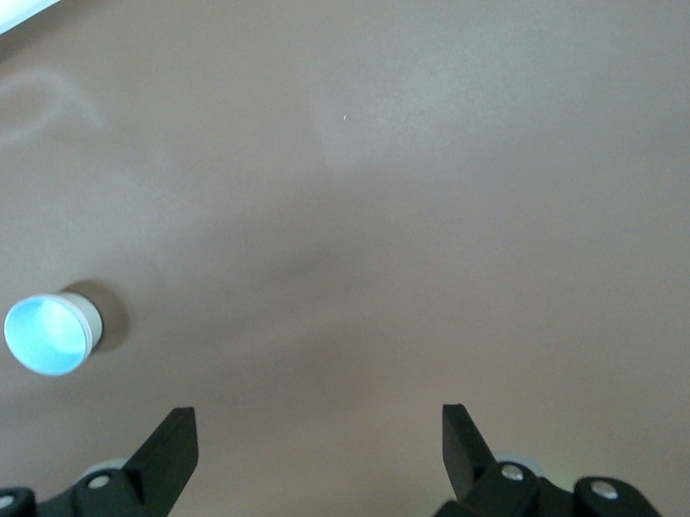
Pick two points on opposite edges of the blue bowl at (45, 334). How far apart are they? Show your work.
Actual size ~ 12.8 cm
Opposite edges: (50, 294), (58, 375)
Size in pixels = sqrt((58 - 50)**2 + (375 - 294)**2) = 81 px
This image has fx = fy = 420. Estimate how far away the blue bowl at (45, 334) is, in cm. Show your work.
Depth = focal length * actual size / size in pixels = 420 * 12.8 / 81 = 66.4 cm
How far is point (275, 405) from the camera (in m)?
0.676
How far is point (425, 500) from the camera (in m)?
0.702
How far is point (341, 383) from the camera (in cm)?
66.0
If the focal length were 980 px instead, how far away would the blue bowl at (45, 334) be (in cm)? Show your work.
Depth = focal length * actual size / size in pixels = 980 * 12.8 / 81 = 154.9 cm
